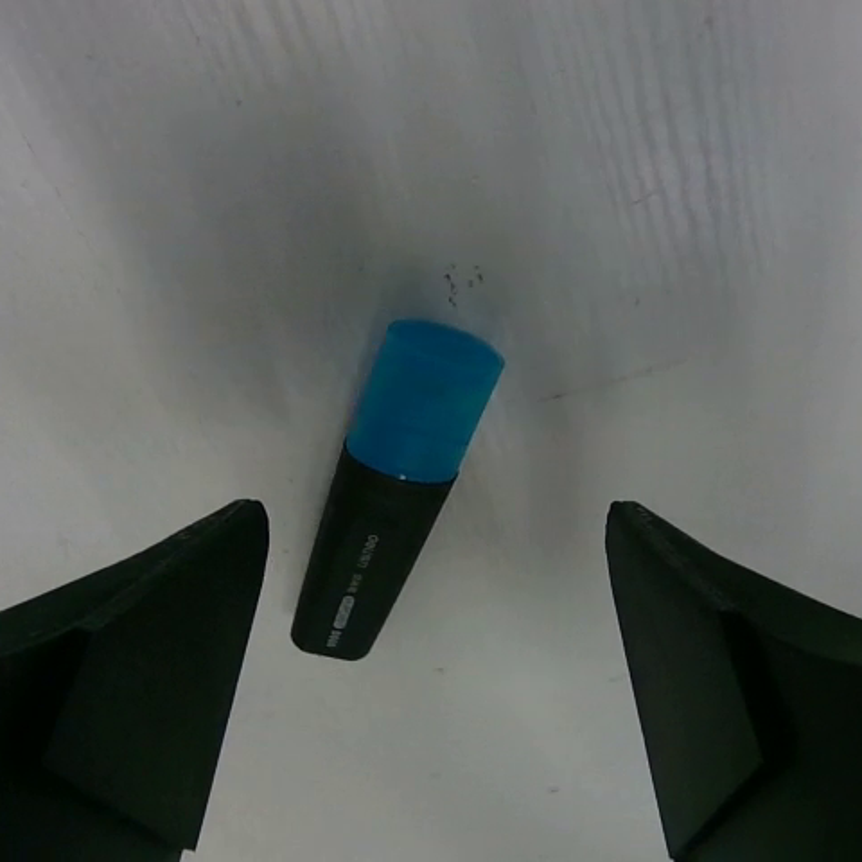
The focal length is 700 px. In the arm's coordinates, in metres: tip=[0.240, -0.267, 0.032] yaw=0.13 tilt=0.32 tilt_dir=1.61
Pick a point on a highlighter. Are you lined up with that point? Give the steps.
Highlighter: pixel (395, 487)
Going straight down, the gripper lands at: (435, 482)
Offset right in the image ≈ -0.009 m
Offset up in the image ≈ -0.001 m
Image right, in the arm's axes = (cos(yaw), sin(yaw)) = (cos(0.13), sin(0.13)) = (0.992, 0.130)
Image up, in the arm's axes = (-sin(yaw), cos(yaw)) = (-0.130, 0.992)
Move = offset right · image right + offset up · image up = -0.009 · (0.992, 0.130) + (-0.001) · (-0.130, 0.992) = (-0.009, -0.002) m
Goal = tip + move = (0.240, -0.267) + (-0.009, -0.002) = (0.231, -0.269) m
Length of the move = √((-0.009)² + (-0.002)²) = 0.009 m
Lined up (within 0.02 m)? 0.009 < 0.02, so yes
